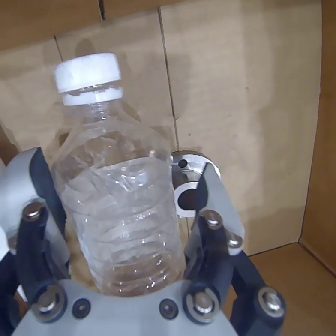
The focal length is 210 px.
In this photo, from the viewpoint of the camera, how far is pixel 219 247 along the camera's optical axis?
0.08m

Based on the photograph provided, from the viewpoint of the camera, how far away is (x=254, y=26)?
13.6cm

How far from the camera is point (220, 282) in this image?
73 millimetres

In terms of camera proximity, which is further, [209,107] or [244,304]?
[209,107]

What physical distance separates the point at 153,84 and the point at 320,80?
12.0cm

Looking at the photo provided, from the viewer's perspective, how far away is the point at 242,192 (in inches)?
7.45

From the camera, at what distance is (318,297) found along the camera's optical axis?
187mm

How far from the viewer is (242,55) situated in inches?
5.62

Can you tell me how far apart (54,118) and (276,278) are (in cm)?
23.6

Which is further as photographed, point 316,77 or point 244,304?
point 316,77

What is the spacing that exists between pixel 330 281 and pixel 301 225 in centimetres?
5.2

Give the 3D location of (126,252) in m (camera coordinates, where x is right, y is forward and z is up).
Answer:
(-0.021, 0.105, -0.044)

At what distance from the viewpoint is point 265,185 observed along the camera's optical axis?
0.19 meters

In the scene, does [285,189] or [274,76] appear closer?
[274,76]

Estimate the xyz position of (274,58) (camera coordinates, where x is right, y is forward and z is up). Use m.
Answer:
(0.071, 0.147, 0.073)

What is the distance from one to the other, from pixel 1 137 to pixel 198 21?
0.15 meters

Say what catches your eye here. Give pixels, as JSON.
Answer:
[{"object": "clear water bottle", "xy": [117, 210]}]

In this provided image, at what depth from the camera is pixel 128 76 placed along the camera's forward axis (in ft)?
0.43
